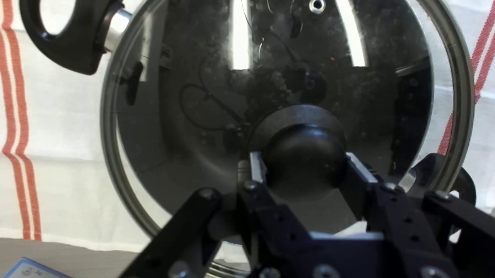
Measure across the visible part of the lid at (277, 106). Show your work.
Real span ≈ 25.7 cm
Edges: (102, 106), (472, 106)
Span in pixels = 472 − 102 = 370 px
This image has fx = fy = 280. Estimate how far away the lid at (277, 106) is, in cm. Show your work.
Distance = focal length × real span ÷ span in pixels = 280 × 25.7 ÷ 370 = 19.4 cm
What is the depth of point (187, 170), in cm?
21.1
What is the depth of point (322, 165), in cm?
15.4
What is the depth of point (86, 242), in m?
0.394
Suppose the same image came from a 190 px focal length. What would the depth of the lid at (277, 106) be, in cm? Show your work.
Distance = focal length × real span ÷ span in pixels = 190 × 25.7 ÷ 370 = 13.2 cm
